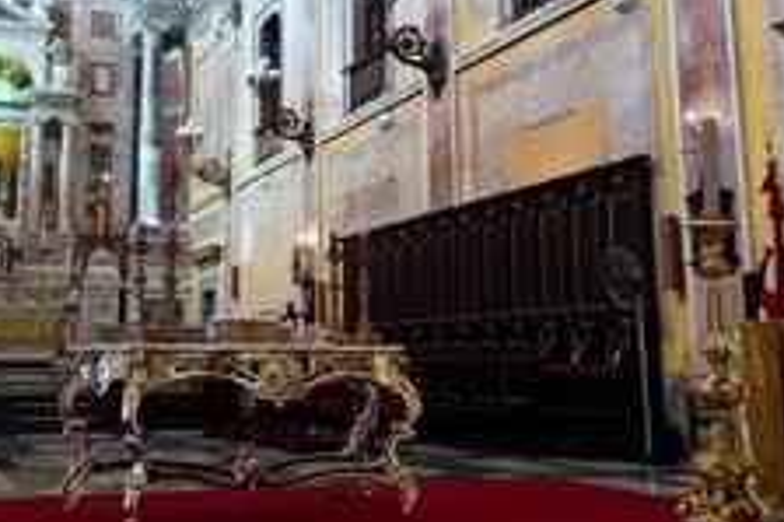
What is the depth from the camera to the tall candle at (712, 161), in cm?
408.6
